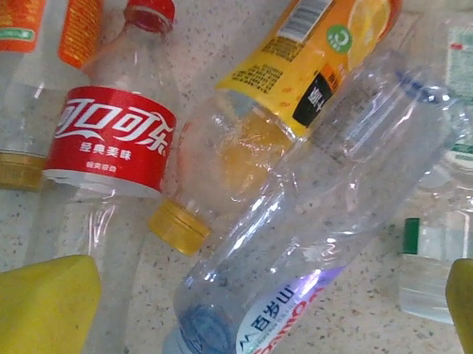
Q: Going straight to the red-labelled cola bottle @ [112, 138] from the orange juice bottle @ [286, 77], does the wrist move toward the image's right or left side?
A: left
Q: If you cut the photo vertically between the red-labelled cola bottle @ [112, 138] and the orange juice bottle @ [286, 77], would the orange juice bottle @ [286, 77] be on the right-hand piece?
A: yes
